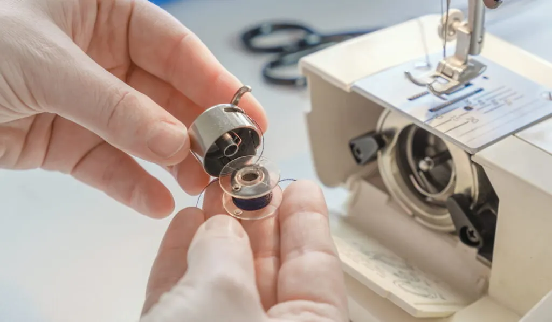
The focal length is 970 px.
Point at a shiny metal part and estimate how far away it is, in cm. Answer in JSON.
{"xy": [426, 171], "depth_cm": 40.0}
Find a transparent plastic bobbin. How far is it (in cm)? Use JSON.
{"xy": [251, 187], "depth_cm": 33.4}
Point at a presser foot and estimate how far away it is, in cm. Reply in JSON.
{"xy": [448, 76], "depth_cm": 37.7}
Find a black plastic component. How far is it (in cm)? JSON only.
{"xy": [473, 225], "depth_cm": 36.5}
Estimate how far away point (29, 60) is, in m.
0.328
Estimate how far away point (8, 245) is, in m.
0.433
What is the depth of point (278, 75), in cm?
52.9
